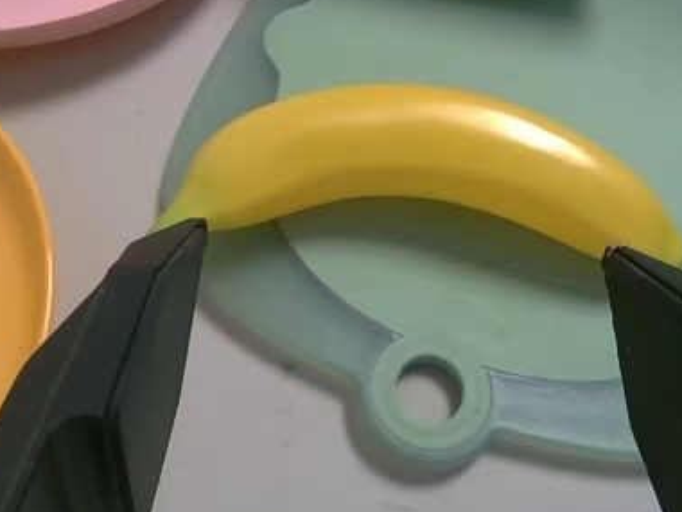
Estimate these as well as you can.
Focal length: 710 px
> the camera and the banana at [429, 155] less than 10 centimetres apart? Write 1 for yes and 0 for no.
0
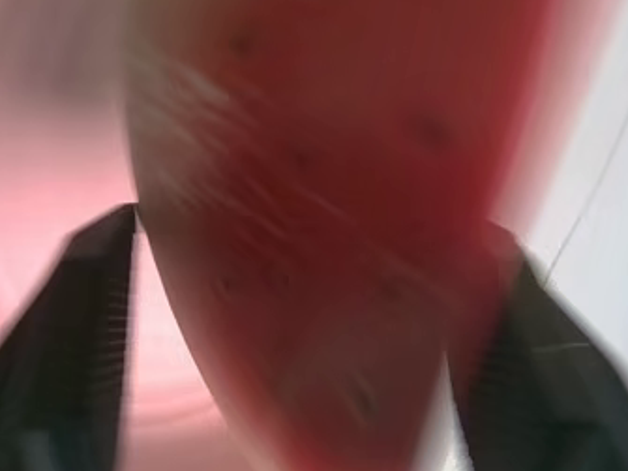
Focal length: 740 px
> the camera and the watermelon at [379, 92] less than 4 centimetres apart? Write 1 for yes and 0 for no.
0
